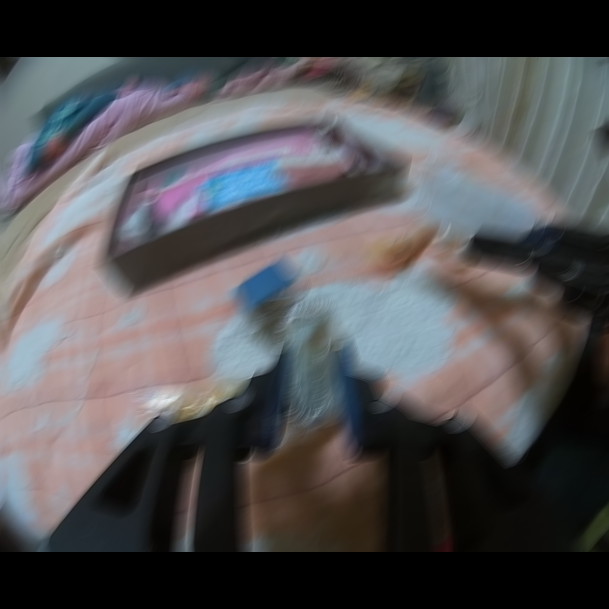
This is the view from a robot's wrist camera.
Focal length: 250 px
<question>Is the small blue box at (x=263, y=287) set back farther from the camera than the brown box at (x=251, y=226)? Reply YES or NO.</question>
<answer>NO</answer>
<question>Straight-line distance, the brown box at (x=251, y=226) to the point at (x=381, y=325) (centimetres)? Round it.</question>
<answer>13</answer>
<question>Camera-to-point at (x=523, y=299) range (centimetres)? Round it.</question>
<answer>16</answer>
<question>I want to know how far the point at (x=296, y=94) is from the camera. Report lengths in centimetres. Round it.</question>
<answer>75</answer>
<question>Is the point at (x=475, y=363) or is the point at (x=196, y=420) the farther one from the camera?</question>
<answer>point at (x=475, y=363)</answer>
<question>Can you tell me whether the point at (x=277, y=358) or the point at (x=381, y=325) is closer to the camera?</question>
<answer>point at (x=277, y=358)</answer>
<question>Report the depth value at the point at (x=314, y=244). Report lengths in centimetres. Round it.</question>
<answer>20</answer>
